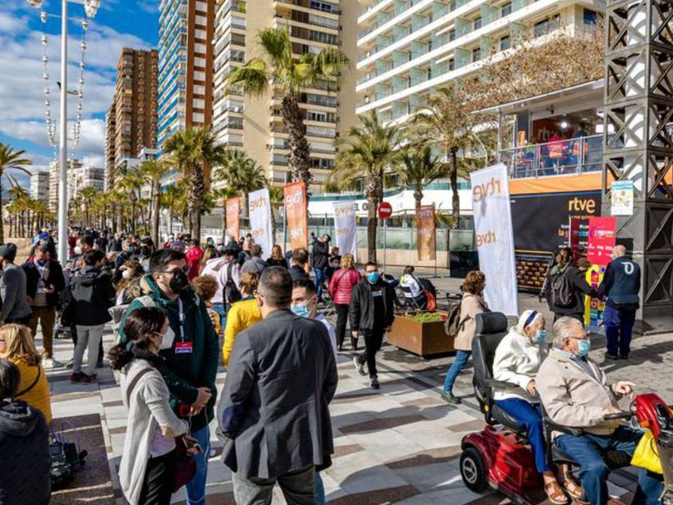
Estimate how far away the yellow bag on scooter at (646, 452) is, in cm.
335.0
